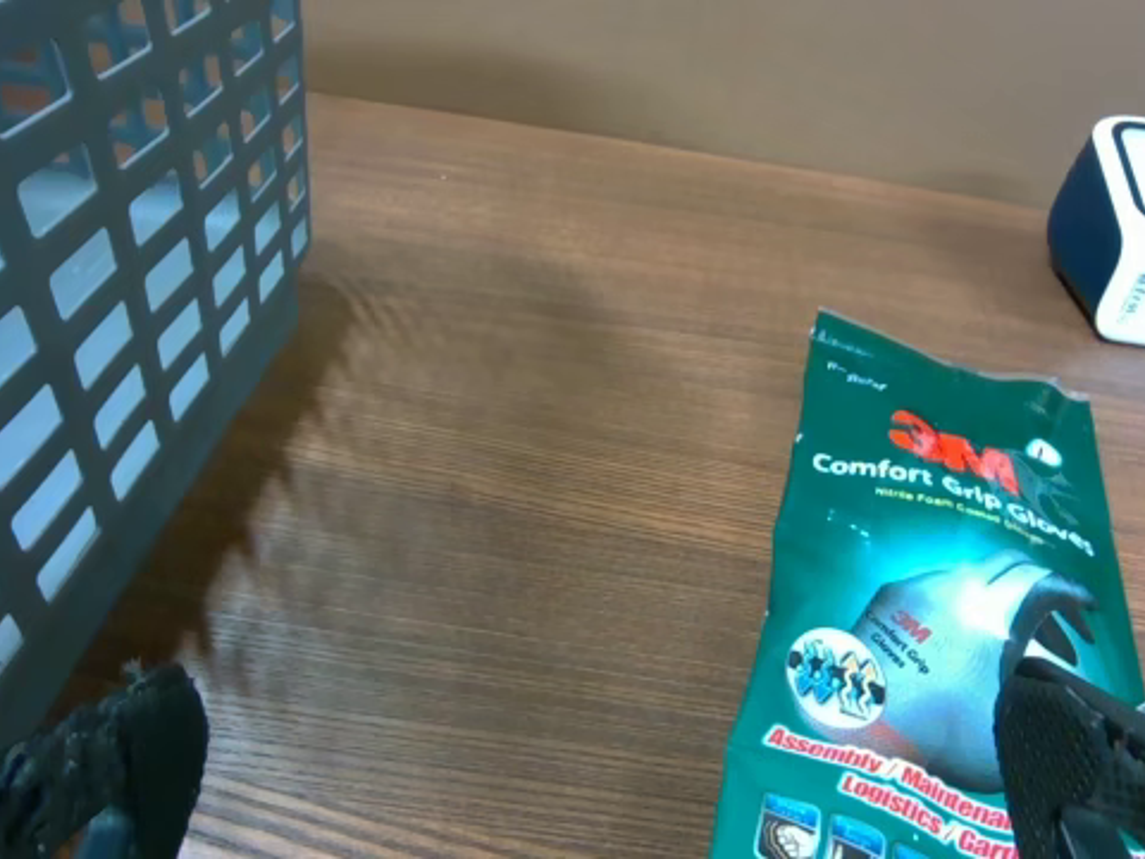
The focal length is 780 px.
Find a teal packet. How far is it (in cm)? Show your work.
Pixel: (945, 561)
Endpoints: (770, 584), (1137, 659)
Size in the image = sqrt((1137 - 770)**2 + (659 - 584)**2) = 375 px
True size ~ 13.2 cm
Distance = focal length * true size / size in the image = 780 * 13.2 / 375 = 27.5 cm
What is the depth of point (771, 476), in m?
0.336
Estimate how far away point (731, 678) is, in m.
0.263
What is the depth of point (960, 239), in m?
0.516
